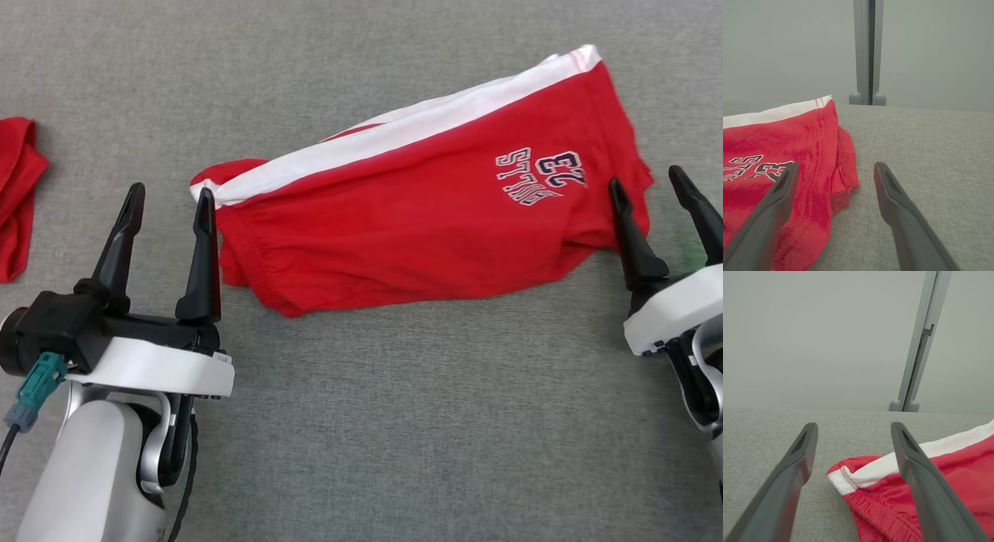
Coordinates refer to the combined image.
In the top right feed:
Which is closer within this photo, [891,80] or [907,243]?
[907,243]

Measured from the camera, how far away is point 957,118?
23.0 centimetres

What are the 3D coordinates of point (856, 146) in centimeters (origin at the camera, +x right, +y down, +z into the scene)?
(-0.2, 1.0, 18.0)

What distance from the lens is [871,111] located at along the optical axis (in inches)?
9.72

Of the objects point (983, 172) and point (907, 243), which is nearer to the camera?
point (907, 243)

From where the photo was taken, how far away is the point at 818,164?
0.128m

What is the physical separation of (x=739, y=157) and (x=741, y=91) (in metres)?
0.648

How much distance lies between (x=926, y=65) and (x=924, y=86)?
0.057 m

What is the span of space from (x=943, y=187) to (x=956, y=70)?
1.478 ft

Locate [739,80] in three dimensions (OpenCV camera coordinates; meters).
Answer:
(-0.433, -0.203, 0.638)

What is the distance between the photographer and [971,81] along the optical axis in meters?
0.512

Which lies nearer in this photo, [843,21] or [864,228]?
[864,228]

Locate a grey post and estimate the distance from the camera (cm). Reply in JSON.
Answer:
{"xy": [865, 52], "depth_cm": 52.4}

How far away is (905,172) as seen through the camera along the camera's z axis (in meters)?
0.151

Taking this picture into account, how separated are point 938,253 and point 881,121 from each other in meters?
0.171

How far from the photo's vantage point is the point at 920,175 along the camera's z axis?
0.148 meters

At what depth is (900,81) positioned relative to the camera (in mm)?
545

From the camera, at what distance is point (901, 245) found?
68 mm
